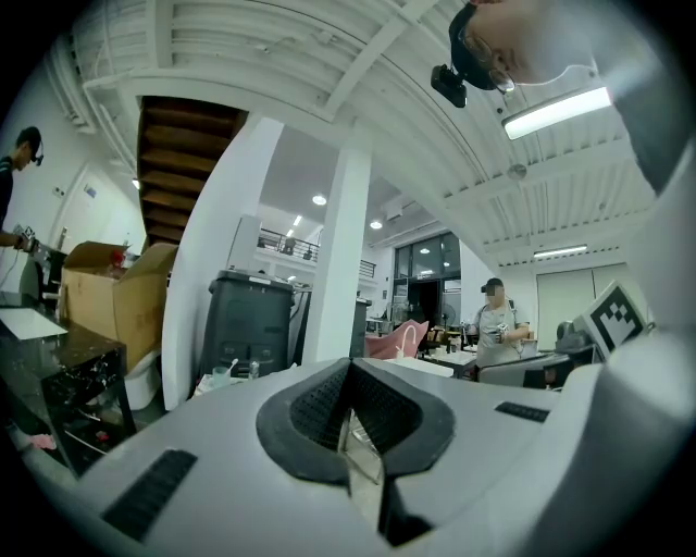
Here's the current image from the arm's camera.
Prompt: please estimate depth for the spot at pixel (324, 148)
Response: The depth is 11.2 feet.

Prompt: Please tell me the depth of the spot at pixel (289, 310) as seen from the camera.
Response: Maybe 3.7 feet.

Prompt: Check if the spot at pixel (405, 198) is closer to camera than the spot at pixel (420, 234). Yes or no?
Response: yes

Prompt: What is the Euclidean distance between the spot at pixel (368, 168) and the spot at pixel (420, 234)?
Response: Just about 18.5 feet.

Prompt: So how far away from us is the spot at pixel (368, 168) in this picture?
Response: The spot at pixel (368, 168) sits about 3.9 feet away.

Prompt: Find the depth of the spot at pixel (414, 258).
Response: Roughly 21.3 feet.

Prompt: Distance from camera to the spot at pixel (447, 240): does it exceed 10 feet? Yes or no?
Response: yes

